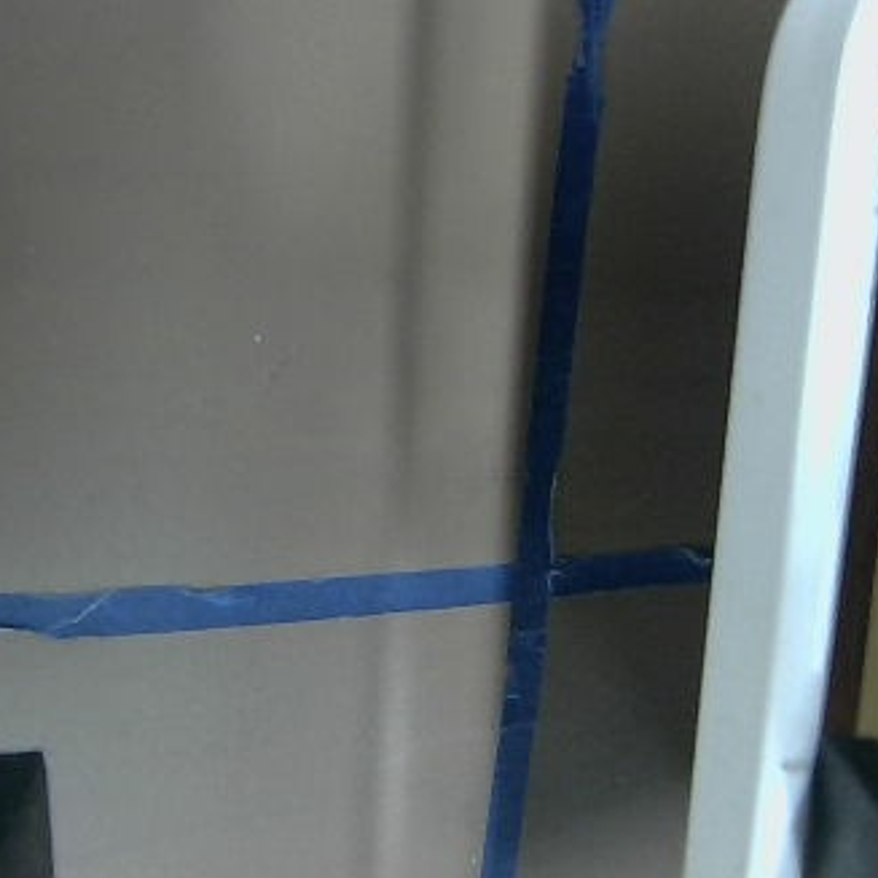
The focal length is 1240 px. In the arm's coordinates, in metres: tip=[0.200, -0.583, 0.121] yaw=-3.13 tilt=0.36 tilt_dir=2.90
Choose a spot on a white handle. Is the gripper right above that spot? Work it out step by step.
White handle: pixel (860, 1)
Where the gripper would land: (186, 489)
Offset right in the image ≈ 0.052 m
Offset up in the image ≈ 0.096 m
Image right, in the arm's axes = (cos(yaw), sin(yaw)) = (cos(-3.13), sin(-3.13)) = (-1.000, -0.012)
Image up, in the arm's axes = (-sin(yaw), cos(yaw)) = (0.012, -1.000)
Move = offset right * image right + offset up * image up = 0.052 * (-1.000, -0.012) + 0.096 * (0.012, -1.000) = (-0.051, -0.097) m
Goal = tip + move = (0.200, -0.583) + (-0.051, -0.097) = (0.149, -0.680) m
Distance to move = sqrt((-0.051)^2 + (-0.097)^2) = 0.110 m
Lined up (within 0.02 m)? 0.110 >= 0.02, so no
